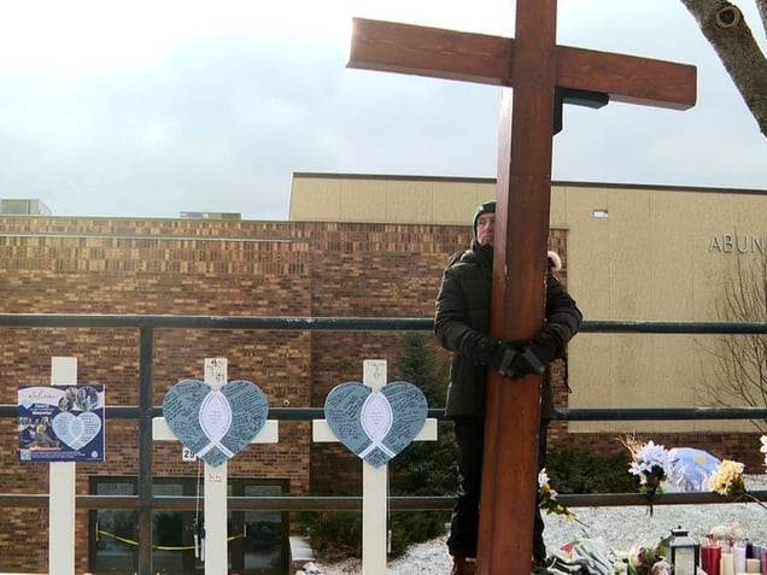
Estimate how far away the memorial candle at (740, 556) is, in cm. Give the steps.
Edges: (739, 542), (740, 574)
Actual span ≈ 14.0 cm
Span in pixels = √((740 - 739)² + (574 - 542)²) = 32 px
Focal length ≈ 890 px
Distance from the camera = focal length × actual span / span in pixels = 890 × 14.0 / 32 = 389.4 cm
